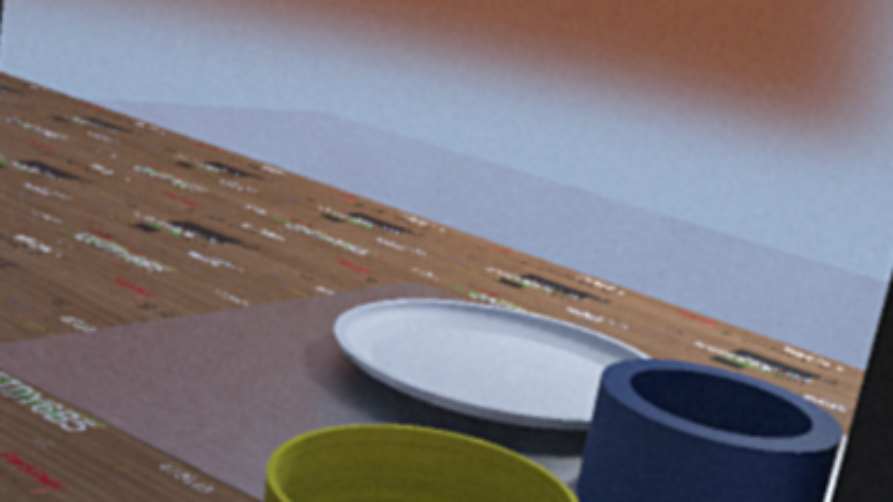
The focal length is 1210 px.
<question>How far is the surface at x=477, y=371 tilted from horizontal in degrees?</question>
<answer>0°.</answer>
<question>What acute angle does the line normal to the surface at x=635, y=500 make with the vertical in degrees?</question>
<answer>90°.</answer>
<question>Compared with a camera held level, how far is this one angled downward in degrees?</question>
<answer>12°.</answer>
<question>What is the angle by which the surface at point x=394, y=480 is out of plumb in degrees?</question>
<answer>3°.</answer>
